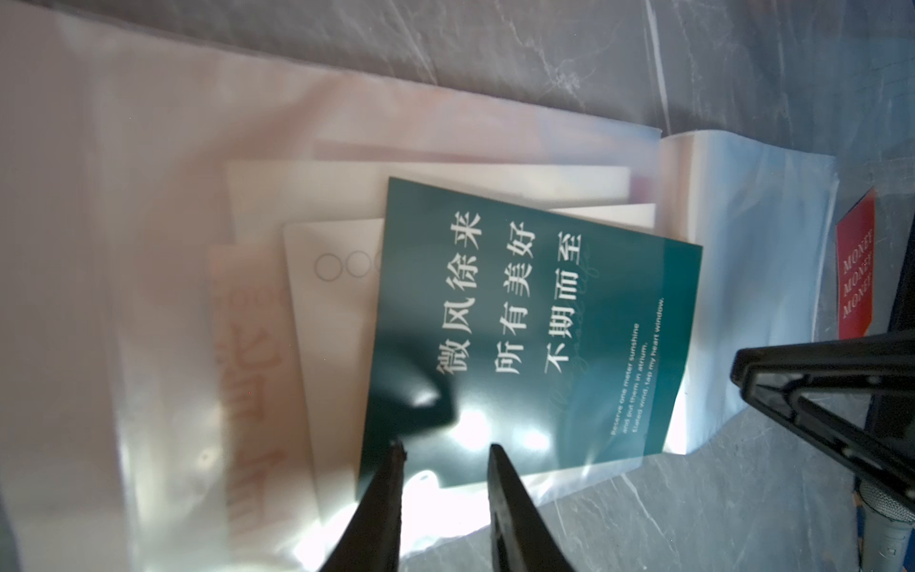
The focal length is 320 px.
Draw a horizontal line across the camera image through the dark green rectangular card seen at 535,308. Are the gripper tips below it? yes
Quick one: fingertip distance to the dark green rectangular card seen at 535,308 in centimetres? 5.6 cm
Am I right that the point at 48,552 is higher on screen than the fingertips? no
